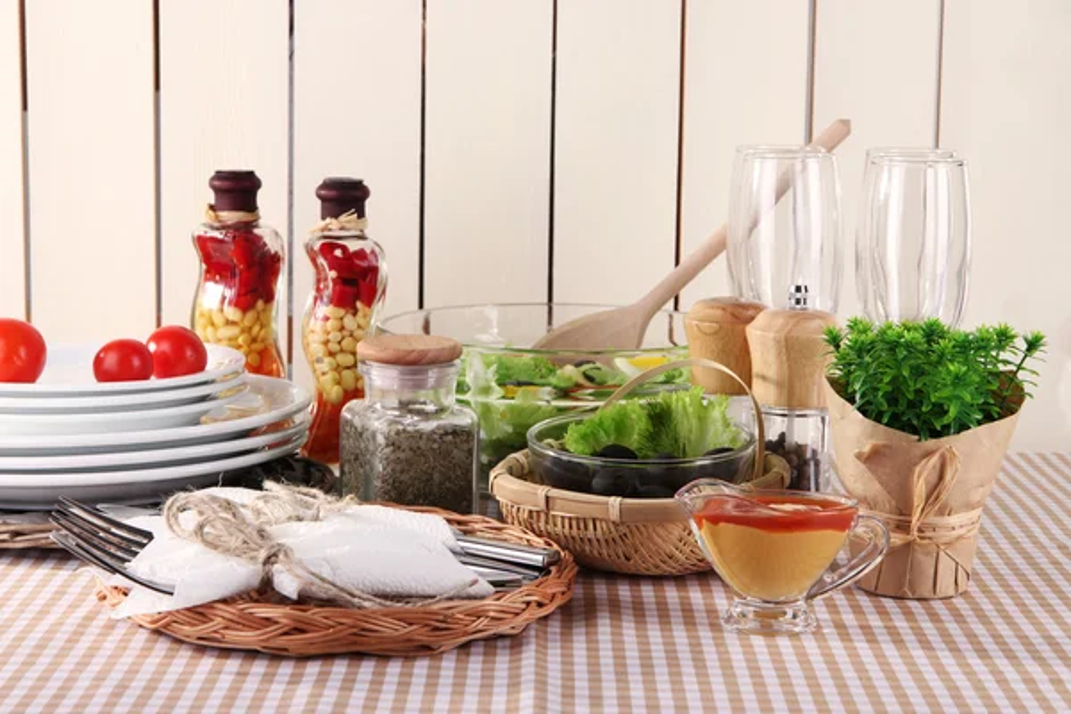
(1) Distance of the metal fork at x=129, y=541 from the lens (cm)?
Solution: roughly 94 cm
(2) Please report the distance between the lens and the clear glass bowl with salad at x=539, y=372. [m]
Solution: roughly 1.09 m
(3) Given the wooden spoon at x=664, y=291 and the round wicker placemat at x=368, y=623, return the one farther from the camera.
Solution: the wooden spoon
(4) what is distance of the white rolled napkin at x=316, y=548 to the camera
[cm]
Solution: roughly 91 cm
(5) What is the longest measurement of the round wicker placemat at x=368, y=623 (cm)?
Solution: roughly 19 cm
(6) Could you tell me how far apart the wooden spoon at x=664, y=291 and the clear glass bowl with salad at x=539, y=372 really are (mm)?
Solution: roughly 107 mm
